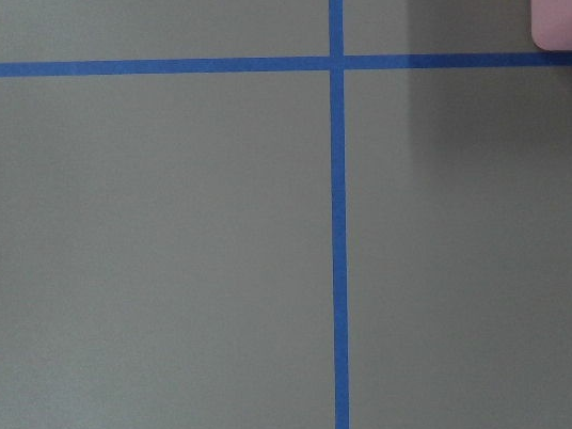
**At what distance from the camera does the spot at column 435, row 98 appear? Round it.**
Somewhere near 35 centimeters.

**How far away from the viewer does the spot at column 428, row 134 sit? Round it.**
The depth is 35 centimeters.

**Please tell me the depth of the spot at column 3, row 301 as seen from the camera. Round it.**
35 centimeters or so.

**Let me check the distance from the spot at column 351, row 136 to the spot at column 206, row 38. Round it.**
Approximately 12 centimeters.

